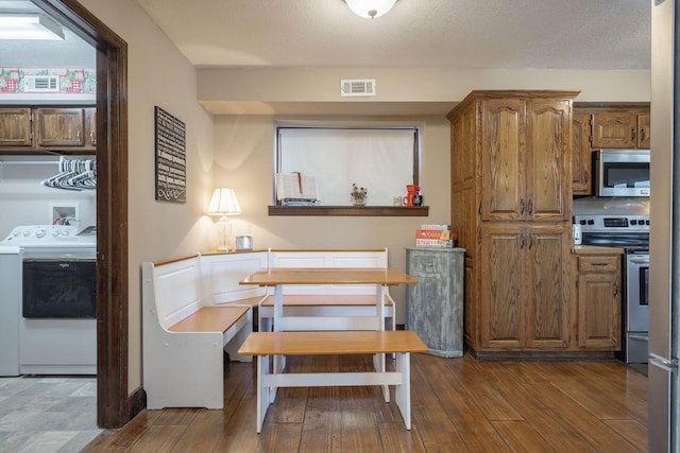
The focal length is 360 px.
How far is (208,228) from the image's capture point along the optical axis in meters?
3.57

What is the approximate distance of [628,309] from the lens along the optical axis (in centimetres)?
307

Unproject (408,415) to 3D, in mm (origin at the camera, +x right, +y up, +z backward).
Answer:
(391, -1078, -2053)

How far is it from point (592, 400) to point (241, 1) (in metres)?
3.49

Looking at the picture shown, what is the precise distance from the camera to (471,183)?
3.19 metres

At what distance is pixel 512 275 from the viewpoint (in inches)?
120

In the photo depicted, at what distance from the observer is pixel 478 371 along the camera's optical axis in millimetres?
2873

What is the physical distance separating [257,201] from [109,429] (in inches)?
89.8

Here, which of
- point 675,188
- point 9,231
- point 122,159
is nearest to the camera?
point 675,188

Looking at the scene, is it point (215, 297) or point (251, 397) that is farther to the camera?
point (215, 297)

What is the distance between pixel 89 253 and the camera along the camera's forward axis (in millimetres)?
2732

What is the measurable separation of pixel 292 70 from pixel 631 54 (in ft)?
9.58

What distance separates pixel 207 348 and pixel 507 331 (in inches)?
94.2

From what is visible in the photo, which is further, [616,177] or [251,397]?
[616,177]

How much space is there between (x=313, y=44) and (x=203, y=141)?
1.42 m

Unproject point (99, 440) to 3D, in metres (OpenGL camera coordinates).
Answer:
(-1.31, -1.16, -1.95)

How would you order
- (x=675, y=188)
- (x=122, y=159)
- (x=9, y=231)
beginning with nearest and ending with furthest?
(x=675, y=188) < (x=122, y=159) < (x=9, y=231)

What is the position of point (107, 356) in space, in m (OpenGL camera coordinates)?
(-1.34, -0.76, -2.08)

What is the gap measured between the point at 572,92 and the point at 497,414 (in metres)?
2.63

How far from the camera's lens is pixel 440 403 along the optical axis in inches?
92.4

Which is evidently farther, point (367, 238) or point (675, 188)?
point (367, 238)

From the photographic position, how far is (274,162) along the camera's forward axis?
3797 millimetres

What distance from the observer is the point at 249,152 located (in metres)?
3.78
